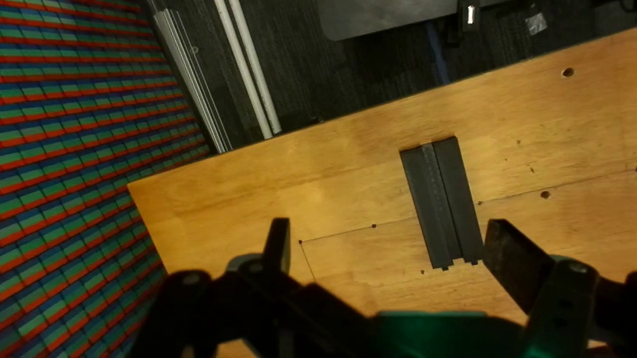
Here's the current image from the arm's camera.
### Work out how long the black bar at pixel <445, 147> is.
6.2 in

### The black bar at pixel <445, 147> — depth?
16.2 in

